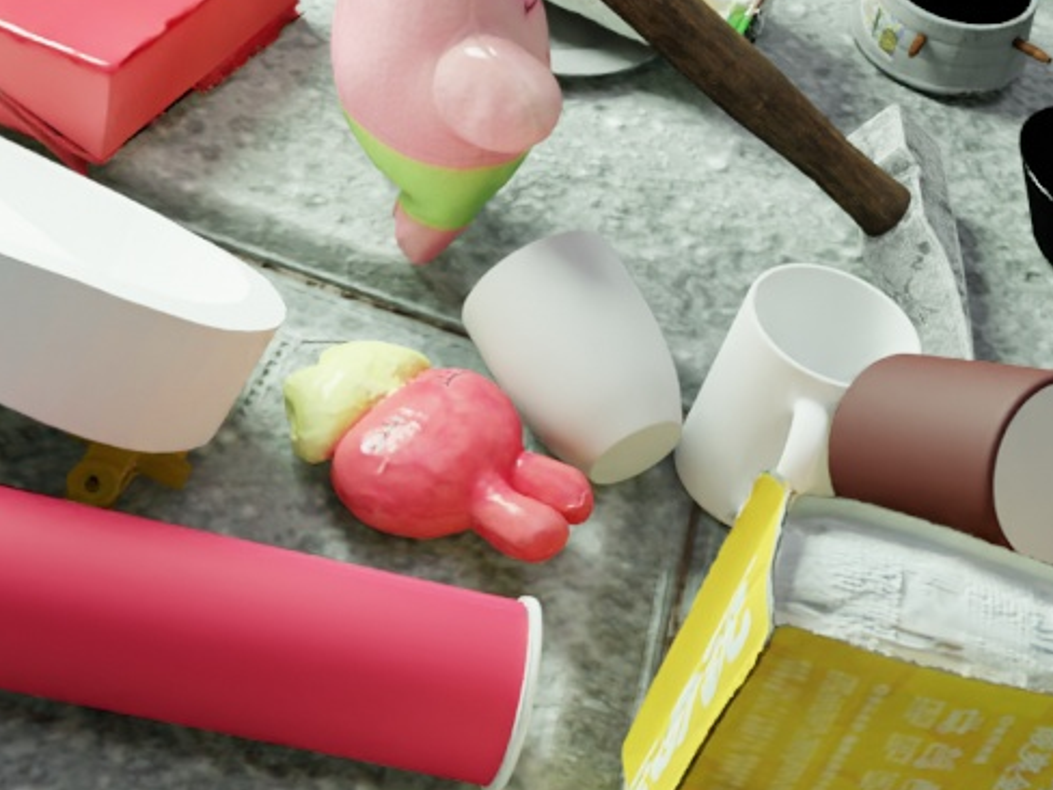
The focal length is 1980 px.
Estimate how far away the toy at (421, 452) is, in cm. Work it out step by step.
Opposite edges: (286, 405), (594, 507)
Actual size: about 12.9 cm
Apparent size = sqrt((594 - 286)^2 + (507 - 405)^2) = 324 px
Depth = focal length * actual size / apparent size = 1980 * 12.9 / 324 = 78.8 cm
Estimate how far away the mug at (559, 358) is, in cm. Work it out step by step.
Opposite edges: (511, 252), (648, 468)
Actual size: about 10.8 cm
Apparent size = sqrt((648 - 511)^2 + (468 - 252)^2) = 256 px
Depth = focal length * actual size / apparent size = 1980 * 10.8 / 256 = 83.5 cm
